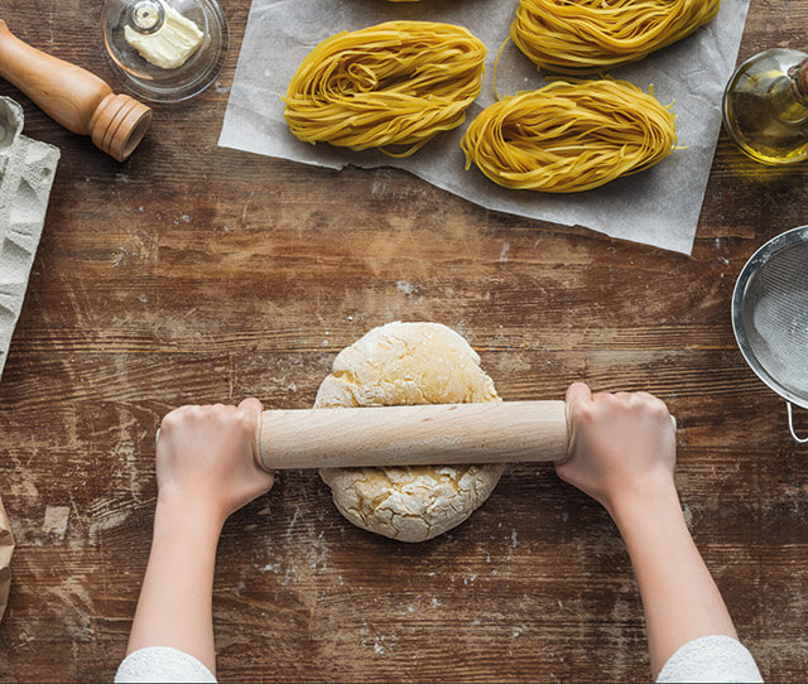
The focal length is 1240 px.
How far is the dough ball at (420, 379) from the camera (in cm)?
92.5
